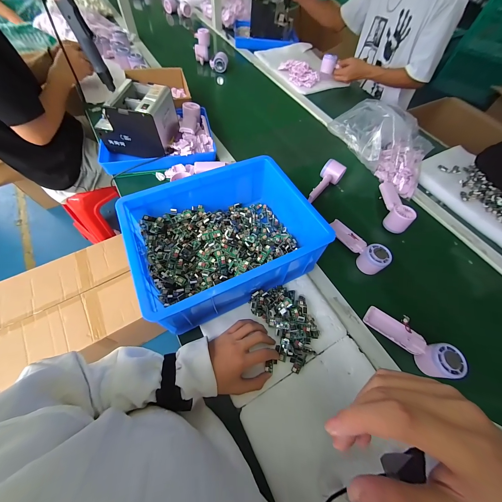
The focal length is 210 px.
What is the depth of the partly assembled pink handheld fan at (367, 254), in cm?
53.6
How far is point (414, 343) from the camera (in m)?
0.40
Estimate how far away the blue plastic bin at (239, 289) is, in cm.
45.0
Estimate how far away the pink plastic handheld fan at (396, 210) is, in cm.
59.9
